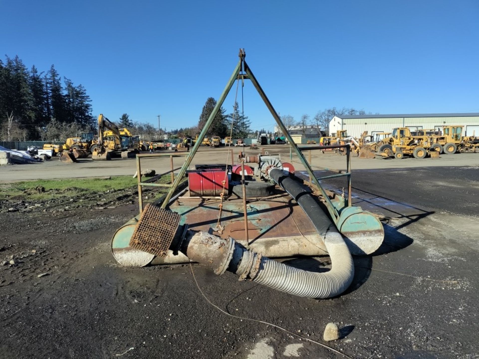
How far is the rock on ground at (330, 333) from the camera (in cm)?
279.3
